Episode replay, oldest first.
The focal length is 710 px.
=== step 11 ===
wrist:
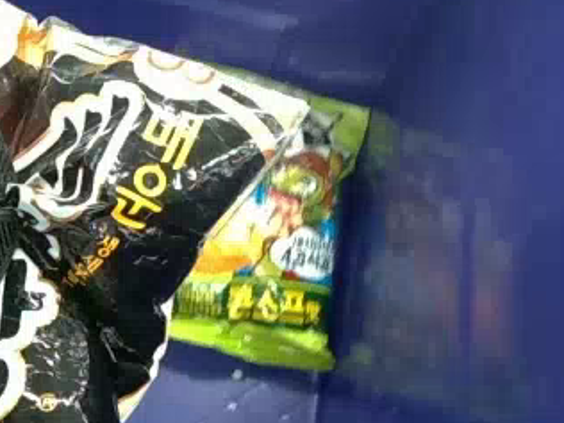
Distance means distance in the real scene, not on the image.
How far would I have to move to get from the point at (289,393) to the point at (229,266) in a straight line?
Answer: 8.8 centimetres
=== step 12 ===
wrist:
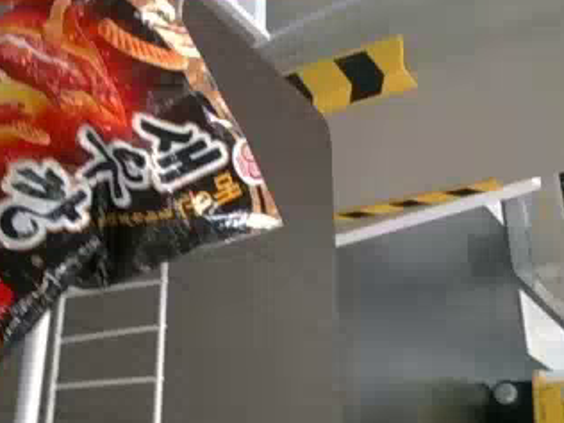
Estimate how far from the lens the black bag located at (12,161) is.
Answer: 31.7 centimetres
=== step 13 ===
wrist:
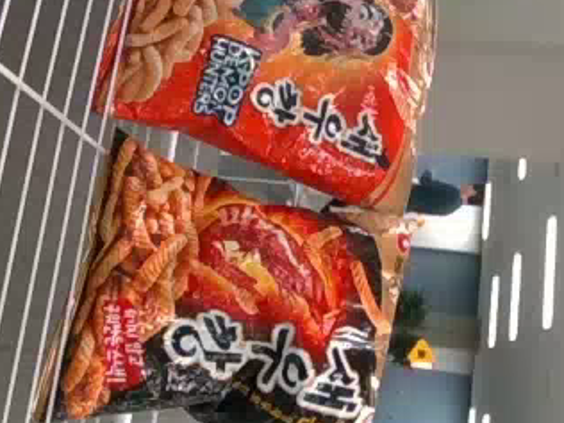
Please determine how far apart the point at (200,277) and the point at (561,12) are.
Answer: 142.2 centimetres
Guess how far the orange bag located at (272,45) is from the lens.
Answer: 43.2 centimetres
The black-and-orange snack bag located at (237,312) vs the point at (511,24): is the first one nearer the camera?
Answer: Yes
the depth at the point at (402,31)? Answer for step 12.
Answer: 165.6 centimetres
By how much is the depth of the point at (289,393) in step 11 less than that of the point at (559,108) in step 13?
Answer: 145.9 centimetres
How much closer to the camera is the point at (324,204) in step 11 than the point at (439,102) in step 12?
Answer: 134.3 centimetres
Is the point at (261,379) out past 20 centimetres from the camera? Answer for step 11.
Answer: Yes
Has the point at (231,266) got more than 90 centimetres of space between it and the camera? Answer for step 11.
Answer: No
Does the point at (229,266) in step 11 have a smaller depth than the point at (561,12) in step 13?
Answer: Yes
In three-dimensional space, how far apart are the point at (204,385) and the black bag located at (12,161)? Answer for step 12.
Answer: 56.5 centimetres
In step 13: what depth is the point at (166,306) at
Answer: 40.3 centimetres
